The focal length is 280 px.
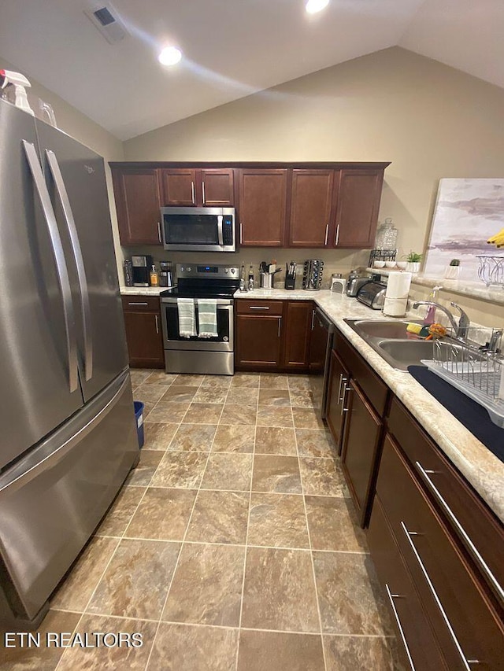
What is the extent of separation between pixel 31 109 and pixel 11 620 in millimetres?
1855

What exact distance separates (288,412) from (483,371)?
5.12 ft

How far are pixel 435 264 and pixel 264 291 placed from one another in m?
1.95

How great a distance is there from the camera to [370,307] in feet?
7.47

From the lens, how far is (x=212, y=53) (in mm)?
2191

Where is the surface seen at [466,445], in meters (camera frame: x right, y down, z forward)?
(0.54, 0.28, 0.71)

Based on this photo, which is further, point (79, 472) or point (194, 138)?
point (194, 138)

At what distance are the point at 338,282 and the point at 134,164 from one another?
8.01ft

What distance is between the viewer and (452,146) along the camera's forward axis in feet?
9.64

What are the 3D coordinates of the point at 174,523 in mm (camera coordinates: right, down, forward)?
(-405, 982, 1470)

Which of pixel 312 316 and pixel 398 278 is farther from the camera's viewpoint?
pixel 312 316

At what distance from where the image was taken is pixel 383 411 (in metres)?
1.15

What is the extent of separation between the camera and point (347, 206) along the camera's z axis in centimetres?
287

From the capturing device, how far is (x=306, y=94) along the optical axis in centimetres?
294

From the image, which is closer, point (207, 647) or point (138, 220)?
point (207, 647)

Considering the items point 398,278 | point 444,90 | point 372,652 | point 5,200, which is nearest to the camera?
point 5,200

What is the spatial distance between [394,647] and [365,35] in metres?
4.10

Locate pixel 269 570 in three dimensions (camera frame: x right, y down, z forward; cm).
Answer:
(8, 105, 126)

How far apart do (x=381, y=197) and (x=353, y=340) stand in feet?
7.78

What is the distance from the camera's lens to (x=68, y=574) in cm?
124

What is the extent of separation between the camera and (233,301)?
289cm

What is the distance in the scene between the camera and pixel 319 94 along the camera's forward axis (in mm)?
2932

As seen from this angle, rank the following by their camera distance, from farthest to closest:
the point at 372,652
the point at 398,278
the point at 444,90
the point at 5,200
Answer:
the point at 444,90 > the point at 398,278 > the point at 372,652 > the point at 5,200
